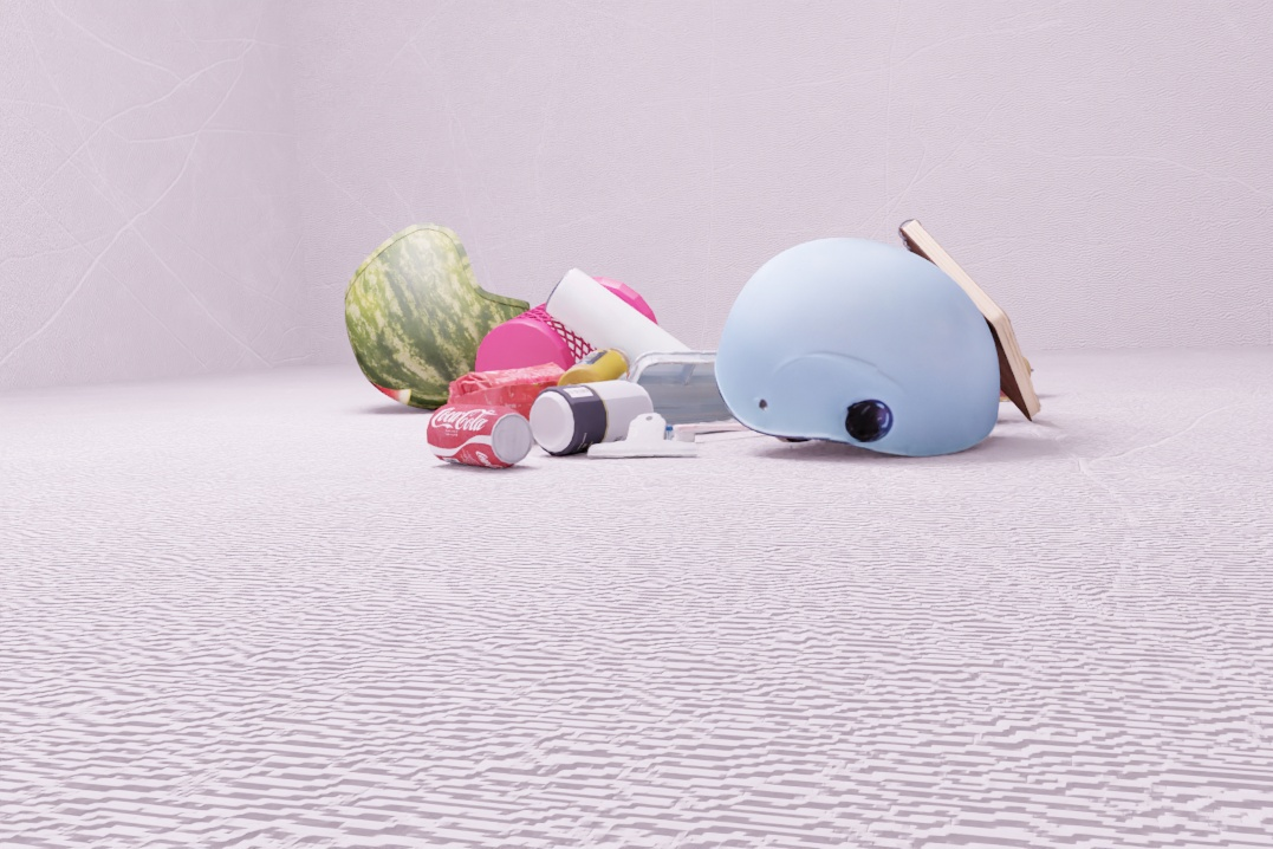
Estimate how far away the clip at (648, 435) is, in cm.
99.3
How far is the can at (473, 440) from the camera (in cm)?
94.9
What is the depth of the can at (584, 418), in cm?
104.2
